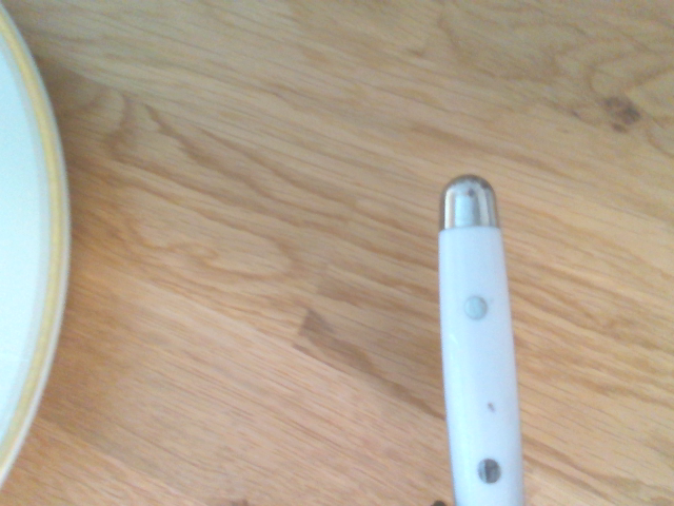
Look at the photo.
Operator: How far away from the viewer does pixel (76, 69) sit?
1: 215 millimetres
2: 1957 millimetres
3: 937 millimetres
4: 449 millimetres
Robot: 1
Operator: Give me the depth of pixel (114, 442).
1: 338 millimetres
2: 196 millimetres
Robot: 2
Operator: What is the depth value of pixel (359, 164)?
1: 59 millimetres
2: 207 millimetres
3: 385 millimetres
4: 111 millimetres
Robot: 2
Operator: How far is pixel (605, 118) from me, looking through this camera?
1: 307 millimetres
2: 457 millimetres
3: 206 millimetres
4: 682 millimetres
Robot: 3
Operator: Tell me the distance from the viewpoint to pixel (551, 351).
1: 196 millimetres
2: 91 millimetres
3: 287 millimetres
4: 133 millimetres
Robot: 1
Operator: What's the depth of pixel (401, 448) in this frame?
1: 116 millimetres
2: 193 millimetres
Robot: 2
Operator: What is the true 3D distance from pixel (114, 442) to pixel (609, 205)?
1: 103 millimetres
2: 169 millimetres
Robot: 2
